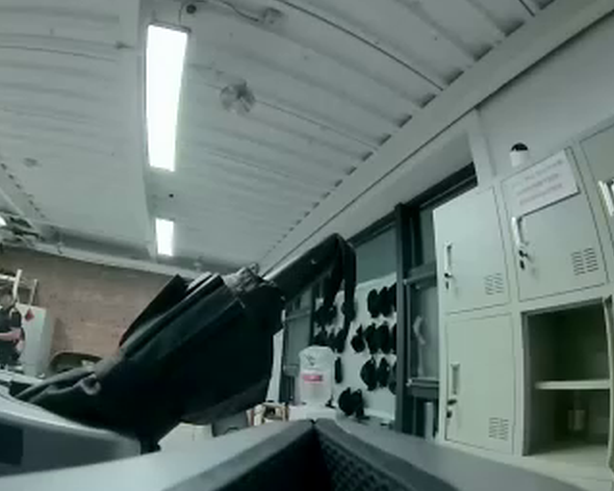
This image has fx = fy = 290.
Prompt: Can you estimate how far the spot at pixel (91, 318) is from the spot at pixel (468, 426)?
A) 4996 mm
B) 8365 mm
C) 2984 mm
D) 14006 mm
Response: A) 4996 mm

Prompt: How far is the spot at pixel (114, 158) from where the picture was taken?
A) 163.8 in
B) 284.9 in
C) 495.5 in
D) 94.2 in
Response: D) 94.2 in

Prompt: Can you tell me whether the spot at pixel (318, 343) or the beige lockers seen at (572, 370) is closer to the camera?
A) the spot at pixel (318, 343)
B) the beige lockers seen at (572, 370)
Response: B) the beige lockers seen at (572, 370)

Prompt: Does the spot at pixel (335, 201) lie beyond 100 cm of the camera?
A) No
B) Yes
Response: B) Yes

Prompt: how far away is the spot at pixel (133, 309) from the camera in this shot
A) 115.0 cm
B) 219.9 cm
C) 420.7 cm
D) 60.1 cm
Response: C) 420.7 cm

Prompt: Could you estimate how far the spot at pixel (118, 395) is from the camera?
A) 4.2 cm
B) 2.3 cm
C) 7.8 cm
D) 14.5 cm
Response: D) 14.5 cm

